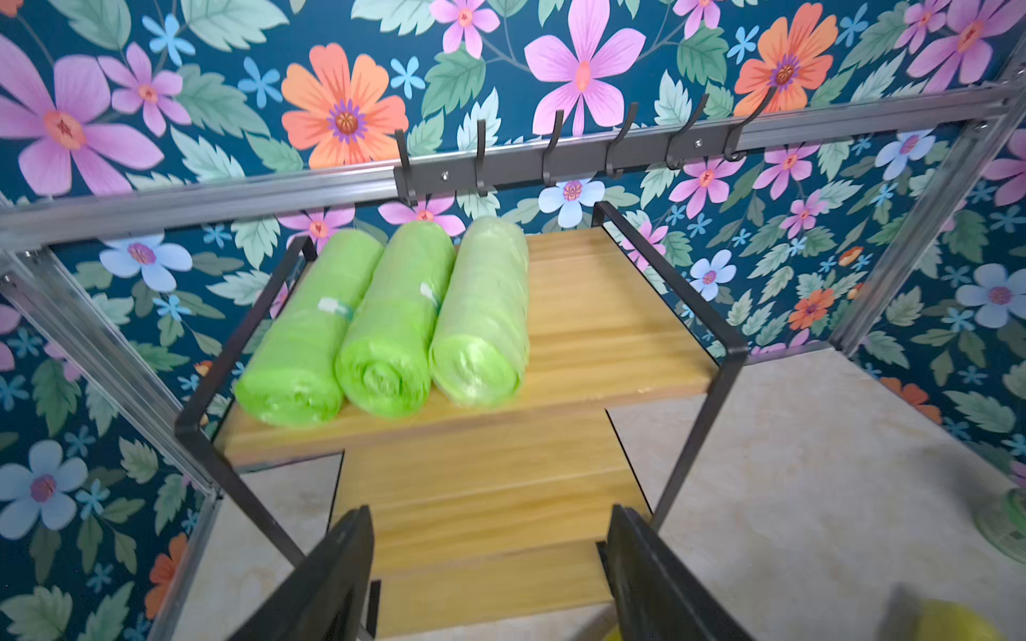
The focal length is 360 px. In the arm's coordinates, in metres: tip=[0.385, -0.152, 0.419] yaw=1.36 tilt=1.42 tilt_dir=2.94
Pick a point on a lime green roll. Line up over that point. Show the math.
Lime green roll: at (382, 372)
Going straight down, the gripper lands: below the image
Gap right in the image ≈ -0.057 m
Gap up in the image ≈ 0.082 m
Image right, in the arm's axes = (cos(yaw), sin(yaw)) = (cos(1.36), sin(1.36)) = (0.209, 0.978)
Image up, in the arm's axes = (-sin(yaw), cos(yaw)) = (-0.978, 0.209)
Move = gap right × image right + gap up × image up = -0.057 × (0.209, 0.978) + 0.082 × (-0.978, 0.209) = (-0.092, -0.039) m
Target = tip + move = (0.385, -0.152) + (-0.092, -0.039) = (0.293, -0.191) m
Distance to move = √((-0.092)² + (-0.039)²) = 0.100 m
Lined up before the move (within 0.02 m)? 0.100 ≥ 0.02, so no
